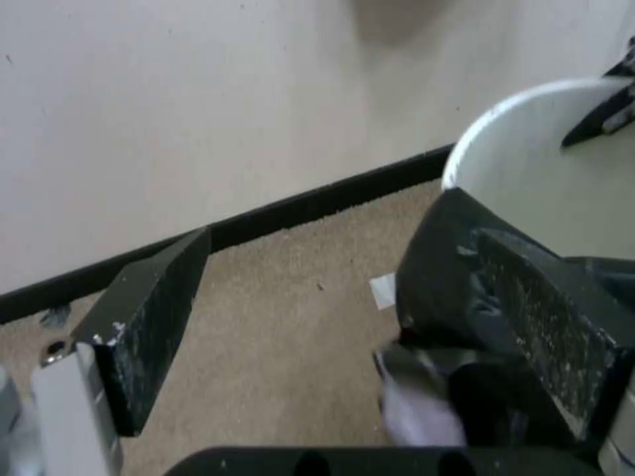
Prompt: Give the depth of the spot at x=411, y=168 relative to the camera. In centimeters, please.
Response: Looks like 67.3 cm.

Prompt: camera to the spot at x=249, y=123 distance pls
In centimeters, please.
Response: Estimated at 57.7 cm.

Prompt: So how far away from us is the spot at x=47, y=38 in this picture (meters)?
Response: It's about 0.457 m away.

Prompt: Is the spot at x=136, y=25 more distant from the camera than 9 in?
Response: yes

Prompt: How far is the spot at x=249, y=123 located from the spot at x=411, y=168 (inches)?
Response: Somewhere around 13.2 in.

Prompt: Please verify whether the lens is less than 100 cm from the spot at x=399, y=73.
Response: yes

